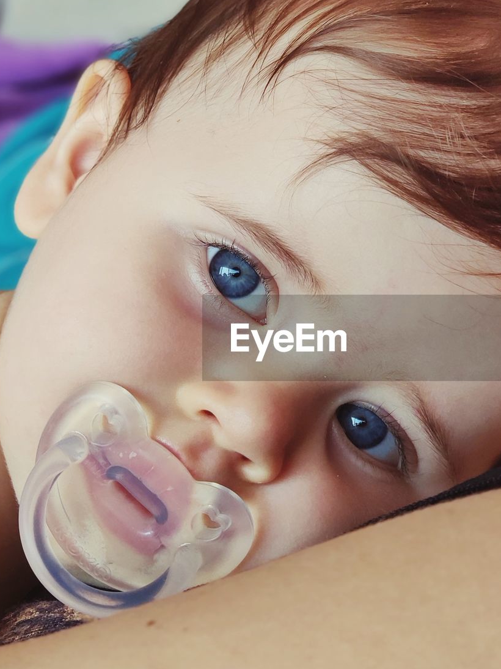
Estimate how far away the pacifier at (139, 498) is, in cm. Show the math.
Edge pixels: (54, 412), (226, 576)
Actual size ≈ 4.6 cm
Apparent size = √((226 - 54)² + (576 - 412)²) = 238 px
Focal length ≈ 1420 px
Depth = focal length · actual size / apparent size = 1420 · 4.6 / 238 = 27.4 cm
